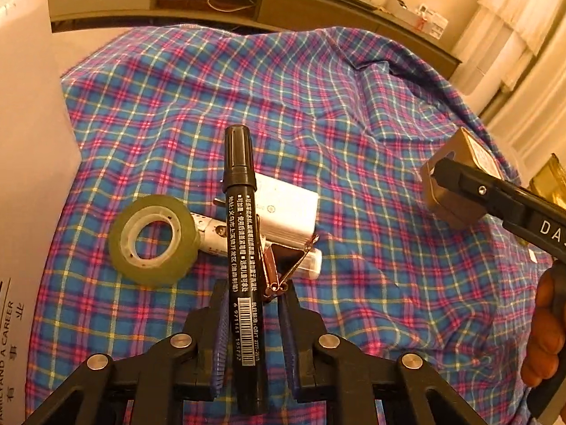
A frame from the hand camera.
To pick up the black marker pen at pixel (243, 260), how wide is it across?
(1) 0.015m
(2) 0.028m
(1)

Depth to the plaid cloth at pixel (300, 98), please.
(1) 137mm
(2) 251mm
(2)

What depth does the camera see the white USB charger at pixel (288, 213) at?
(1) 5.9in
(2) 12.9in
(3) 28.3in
(1)

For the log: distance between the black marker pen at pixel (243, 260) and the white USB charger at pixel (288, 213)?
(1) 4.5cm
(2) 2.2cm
(1)

